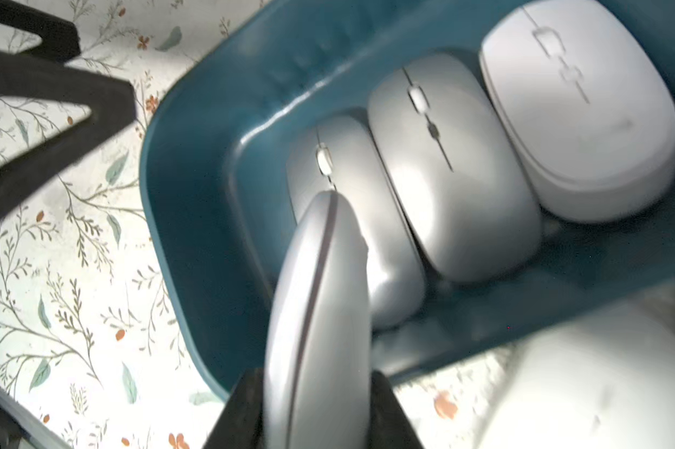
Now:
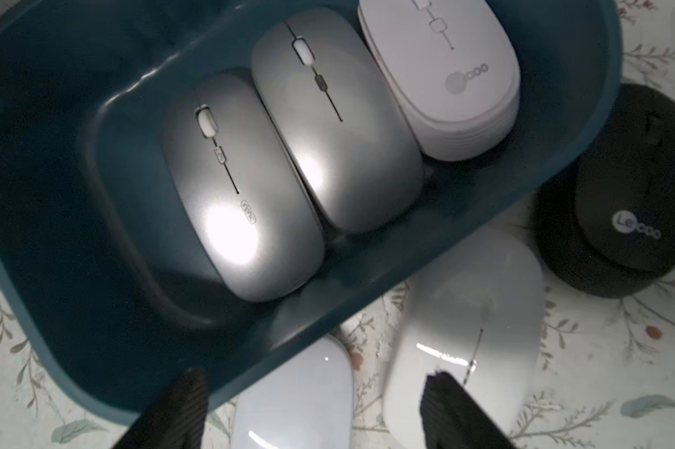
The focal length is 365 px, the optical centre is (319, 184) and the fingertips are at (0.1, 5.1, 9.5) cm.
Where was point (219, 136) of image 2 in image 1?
[334, 175]
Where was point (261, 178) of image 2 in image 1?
[368, 218]
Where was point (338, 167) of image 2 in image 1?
[444, 216]
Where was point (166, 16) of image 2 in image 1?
[297, 65]
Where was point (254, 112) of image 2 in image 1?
[368, 155]
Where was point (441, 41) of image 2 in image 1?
[574, 92]
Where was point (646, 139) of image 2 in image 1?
out of view
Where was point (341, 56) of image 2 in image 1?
[457, 104]
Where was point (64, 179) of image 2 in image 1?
[212, 198]
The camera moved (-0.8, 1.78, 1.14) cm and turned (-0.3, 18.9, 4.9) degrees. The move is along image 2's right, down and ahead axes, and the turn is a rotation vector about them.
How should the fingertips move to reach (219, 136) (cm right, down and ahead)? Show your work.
Same point in image 1: (334, 175)
Lens distortion: small, but non-square pixels can throw off triangulation
Depth by eye ≈ 18.2 cm
Right of the camera ≈ -5.0 cm
Down from the camera ≈ -2.2 cm
Offset = (right, down, depth) − fingertips = (-5.0, -2.2, 18.2) − (0.1, 5.1, 9.5) = (-5.1, -7.3, 8.7) cm
Would the fingertips close on that exact spot? no
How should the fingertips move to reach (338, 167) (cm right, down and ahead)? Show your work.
Same point in image 1: (444, 216)
Lens distortion: small, but non-square pixels can throw off triangulation
Depth by eye ≈ 17.4 cm
Right of the camera = (x − centre x) × depth ÷ focal length = (338 − 319) × 17.4 ÷ 365 = 0.9 cm
Down from the camera = (y − centre y) × depth ÷ focal length = (167 − 184) × 17.4 ÷ 365 = -0.8 cm
Offset = (right, down, depth) − fingertips = (0.9, -0.8, 17.4) − (0.1, 5.1, 9.5) = (0.8, -5.9, 7.9) cm
Would the fingertips close on that exact spot? no
